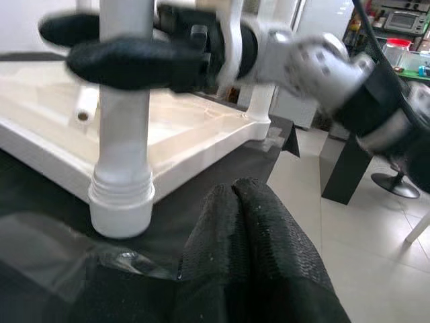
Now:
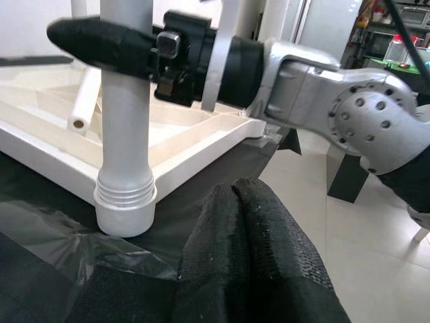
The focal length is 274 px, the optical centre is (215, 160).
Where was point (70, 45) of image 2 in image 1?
moved
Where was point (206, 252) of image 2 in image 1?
on the gripper
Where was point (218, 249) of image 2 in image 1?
on the gripper
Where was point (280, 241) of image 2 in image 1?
on the gripper
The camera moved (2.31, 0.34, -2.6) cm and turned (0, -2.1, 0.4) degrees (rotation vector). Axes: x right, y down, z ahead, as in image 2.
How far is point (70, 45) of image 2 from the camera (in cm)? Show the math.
Match in image 1: it moved, so can't triangulate
Estimated depth ≈ 17.2 cm
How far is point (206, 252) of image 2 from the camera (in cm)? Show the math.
Match in image 1: it moves with the camera, so can't triangulate
Estimated depth ≈ 6.2 cm
